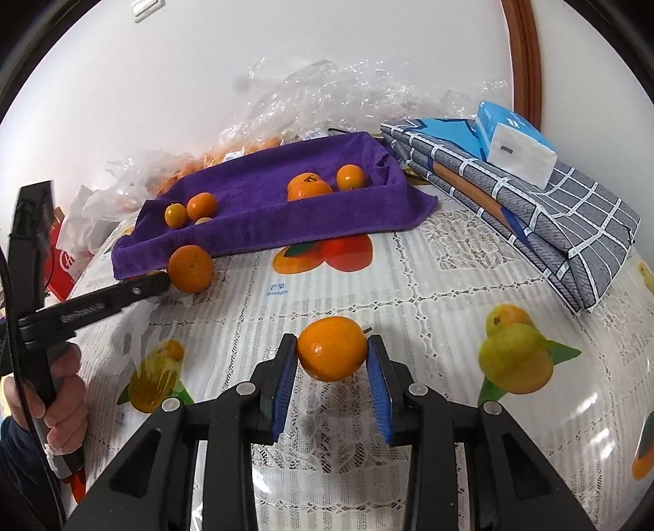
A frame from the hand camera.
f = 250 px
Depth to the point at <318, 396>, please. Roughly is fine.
5 in

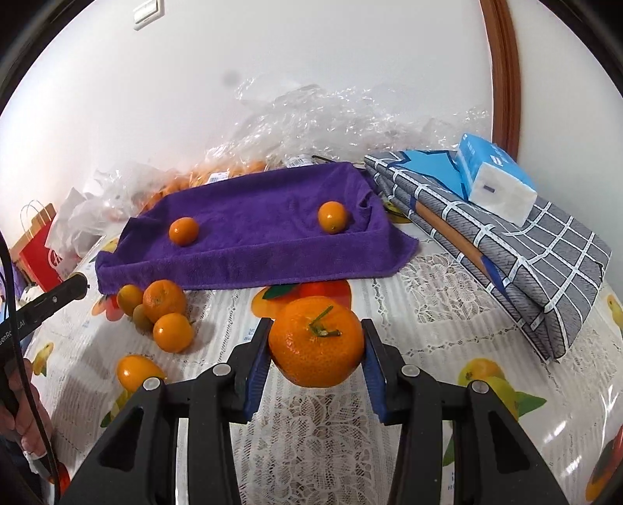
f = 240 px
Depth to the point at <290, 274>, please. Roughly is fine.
8 in

